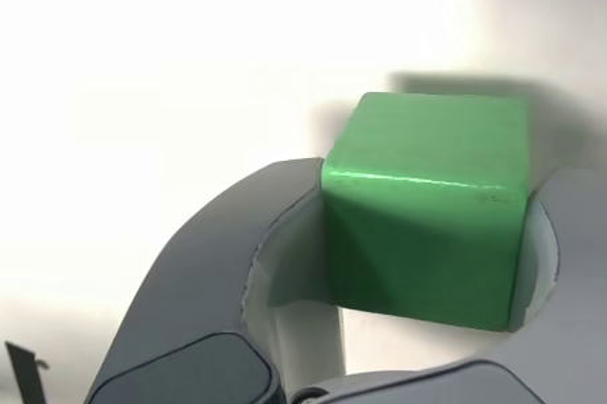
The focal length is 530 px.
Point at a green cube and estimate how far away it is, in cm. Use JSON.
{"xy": [431, 206], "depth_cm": 9.9}
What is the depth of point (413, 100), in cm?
12.5
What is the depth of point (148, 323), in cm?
7.8
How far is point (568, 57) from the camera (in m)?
0.142
